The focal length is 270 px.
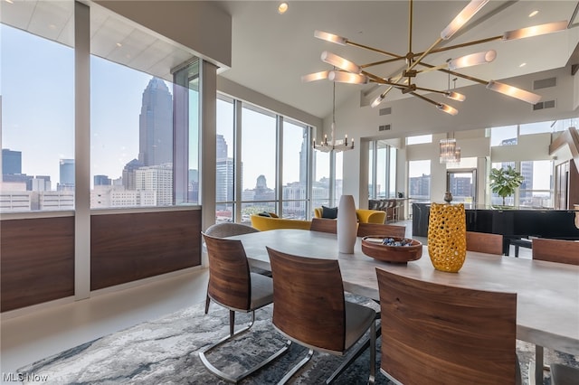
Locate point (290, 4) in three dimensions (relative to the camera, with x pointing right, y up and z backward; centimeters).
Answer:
(2, 298, -427)

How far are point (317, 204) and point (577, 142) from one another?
6147 millimetres

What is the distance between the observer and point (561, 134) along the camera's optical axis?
26.5 ft

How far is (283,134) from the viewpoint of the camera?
7.15 m

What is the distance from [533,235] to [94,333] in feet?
20.1

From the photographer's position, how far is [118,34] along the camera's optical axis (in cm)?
329

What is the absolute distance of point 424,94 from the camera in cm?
712

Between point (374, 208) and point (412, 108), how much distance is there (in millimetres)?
3612

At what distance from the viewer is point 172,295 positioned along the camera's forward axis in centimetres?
310

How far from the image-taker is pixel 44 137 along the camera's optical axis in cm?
276

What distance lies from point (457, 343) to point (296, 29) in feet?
16.9

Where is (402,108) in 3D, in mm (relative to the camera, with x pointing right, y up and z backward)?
(2910, 2162, -6945)

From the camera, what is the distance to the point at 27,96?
268cm

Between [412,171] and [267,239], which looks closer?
[267,239]

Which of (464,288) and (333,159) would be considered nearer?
(464,288)

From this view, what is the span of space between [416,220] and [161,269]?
482 cm

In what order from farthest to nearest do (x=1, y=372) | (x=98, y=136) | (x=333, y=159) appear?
(x=333, y=159) > (x=98, y=136) > (x=1, y=372)

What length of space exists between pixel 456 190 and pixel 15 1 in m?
13.5

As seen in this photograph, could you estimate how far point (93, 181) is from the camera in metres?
3.07

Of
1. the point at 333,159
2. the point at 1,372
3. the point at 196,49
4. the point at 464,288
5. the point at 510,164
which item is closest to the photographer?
the point at 464,288

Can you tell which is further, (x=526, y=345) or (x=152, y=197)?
(x=152, y=197)

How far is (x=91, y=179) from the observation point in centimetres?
305

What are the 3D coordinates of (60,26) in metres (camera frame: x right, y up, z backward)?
(-2.51, 1.81, -2.94)
